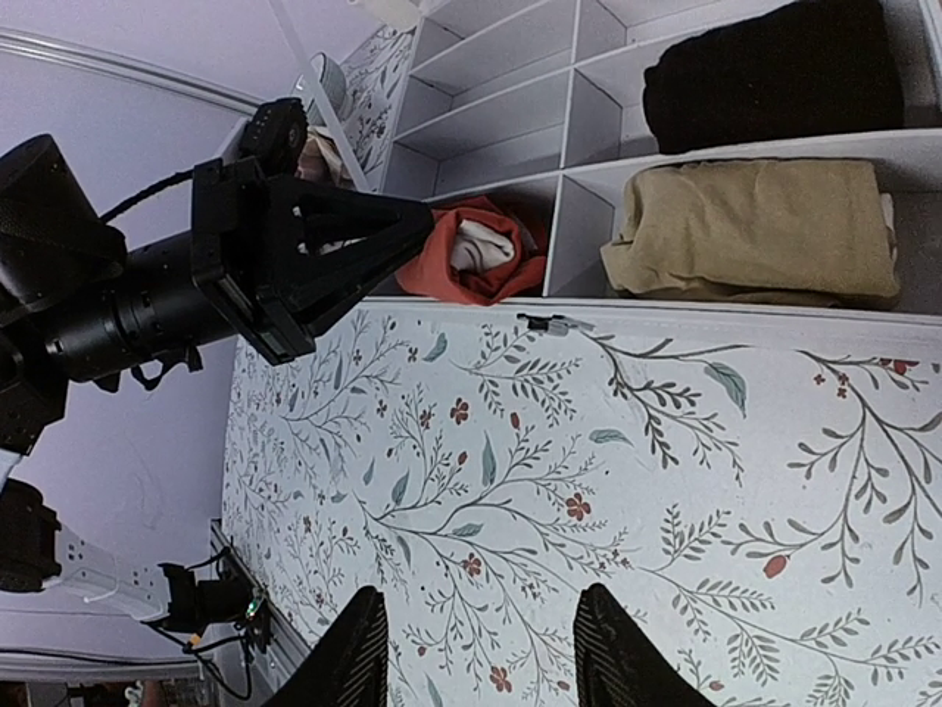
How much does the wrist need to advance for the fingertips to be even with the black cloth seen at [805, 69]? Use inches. 3.3 inches
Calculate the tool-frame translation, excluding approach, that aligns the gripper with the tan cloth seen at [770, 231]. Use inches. right 3.7 inches, then up 2.5 inches
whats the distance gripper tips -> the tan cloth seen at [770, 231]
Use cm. 13.6 centimeters
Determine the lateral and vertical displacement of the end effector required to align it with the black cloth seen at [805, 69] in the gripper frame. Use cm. right 10.6 centimeters, then up 11.8 centimeters
